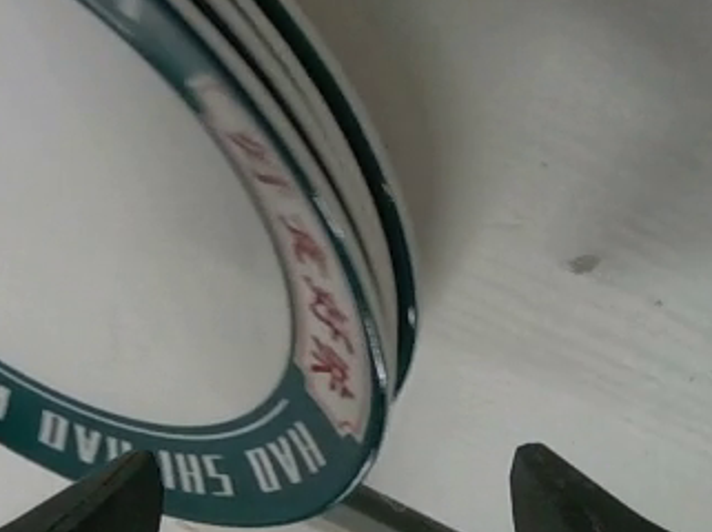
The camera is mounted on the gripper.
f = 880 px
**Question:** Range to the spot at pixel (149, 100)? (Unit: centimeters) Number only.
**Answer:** 14.9

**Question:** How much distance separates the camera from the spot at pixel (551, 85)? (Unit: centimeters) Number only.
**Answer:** 13.9

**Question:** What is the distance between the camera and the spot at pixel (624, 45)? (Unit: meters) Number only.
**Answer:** 0.130

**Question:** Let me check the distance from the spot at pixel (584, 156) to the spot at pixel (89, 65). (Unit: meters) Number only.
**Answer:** 0.083

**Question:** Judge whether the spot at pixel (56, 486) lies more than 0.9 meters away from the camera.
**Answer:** no

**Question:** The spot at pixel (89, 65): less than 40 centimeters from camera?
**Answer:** yes

